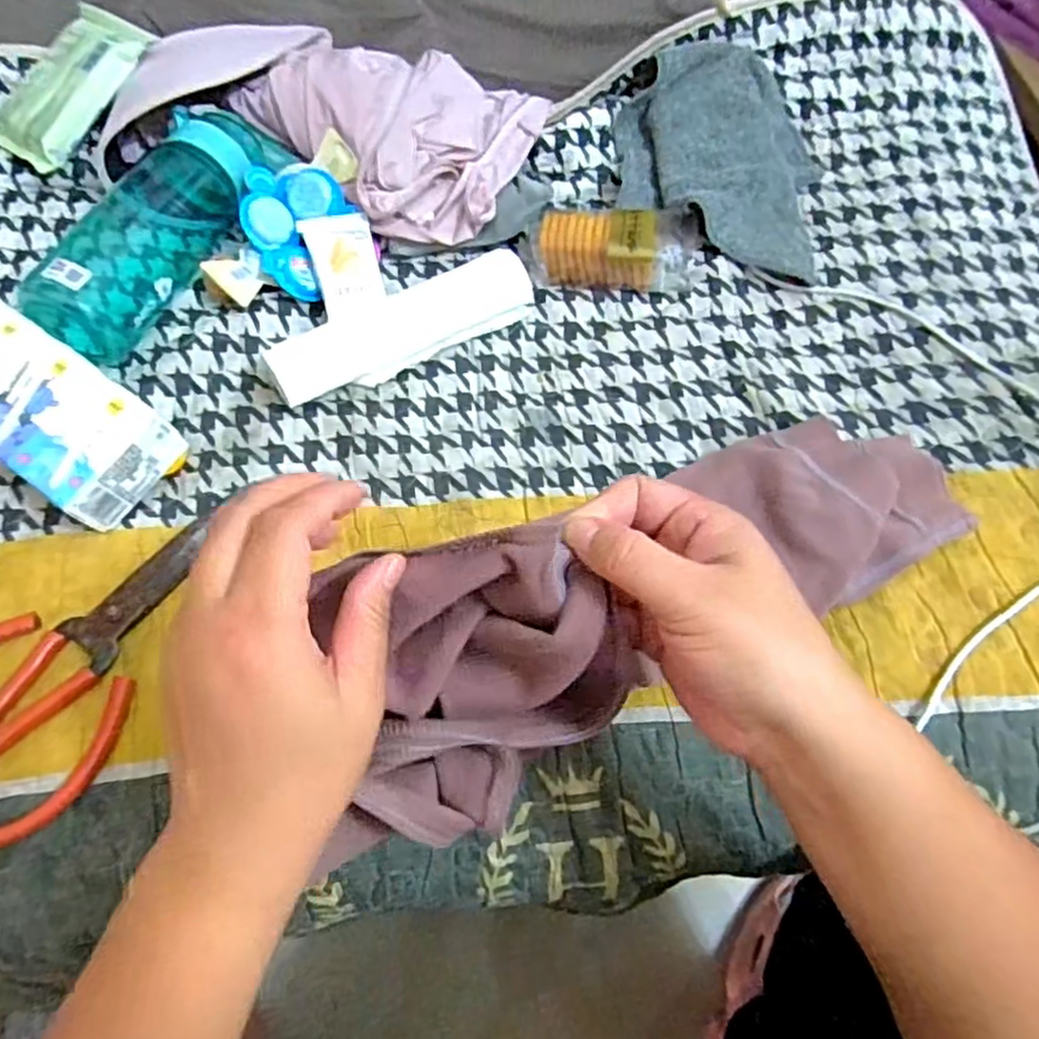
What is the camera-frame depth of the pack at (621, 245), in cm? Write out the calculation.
Edges: (519, 250), (698, 250)
Physical span across the view ≈ 13.3 cm
Span in pixels = 698 - 519 = 179 px
Focal length ≈ 710 px
Distance = focal length · physical span / span in pixels = 710 · 13.3 / 179 = 52.8 cm
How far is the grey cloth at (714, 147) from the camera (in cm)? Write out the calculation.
Edges: (726, 42), (727, 258)
Physical span across the view ≈ 16.9 cm
Span in pixels = √((727 - 726)² + (258 - 42)²) = 216 px
Distance = focal length · physical span / span in pixels = 710 · 16.9 / 216 = 55.6 cm
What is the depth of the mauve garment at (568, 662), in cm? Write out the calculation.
Edges: (315, 868), (942, 469)
Physical span across the view ≈ 36.1 cm
Span in pixels = √((942 - 315)² + (868 - 469)²) = 743 px
Distance = focal length · physical span / span in pixels = 710 · 36.1 / 743 = 34.5 cm
